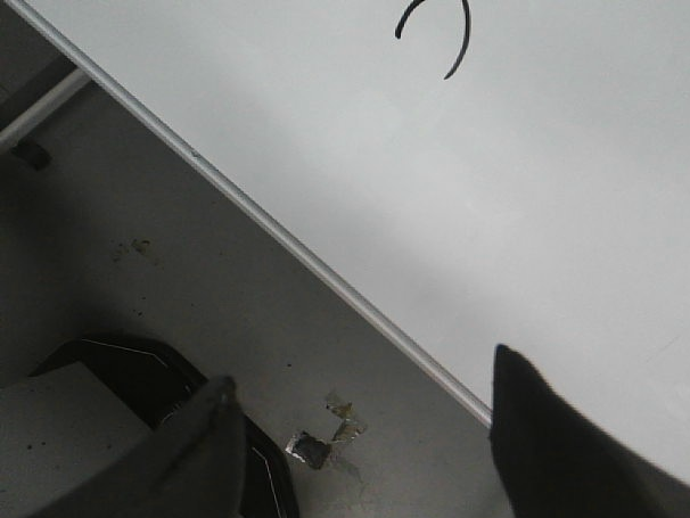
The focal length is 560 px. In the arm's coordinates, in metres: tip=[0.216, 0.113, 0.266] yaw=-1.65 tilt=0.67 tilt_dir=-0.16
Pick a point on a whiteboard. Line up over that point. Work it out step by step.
Whiteboard: pixel (527, 202)
Spot straight below the gripper: (339, 437)
Error right in the image: about 0.107 m
Error up in the image: about 0.130 m
Image right, in the arm's axes = (cos(yaw), sin(yaw)) = (cos(-1.65), sin(-1.65)) = (-0.079, -0.997)
Image up, in the arm's axes = (-sin(yaw), cos(yaw)) = (0.997, -0.079)
Move = error right * image right + error up * image up = 0.107 * (-0.079, -0.997) + 0.130 * (0.997, -0.079) = (0.121, -0.117) m
Target = tip + move = (0.216, 0.113) + (0.121, -0.117) = (0.337, -0.004) m
Length of the move = sqrt(0.121^2 + (-0.117)^2) = 0.168 m
Lined up before the move (within 0.02 m)? 0.168 >= 0.02, so no
